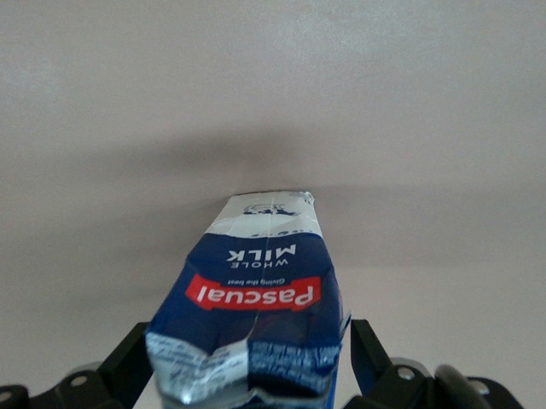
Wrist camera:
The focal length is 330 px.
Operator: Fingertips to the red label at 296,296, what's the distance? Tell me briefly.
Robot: Distance from the claw tips to the red label at 296,296 is estimated at 0.044 m.
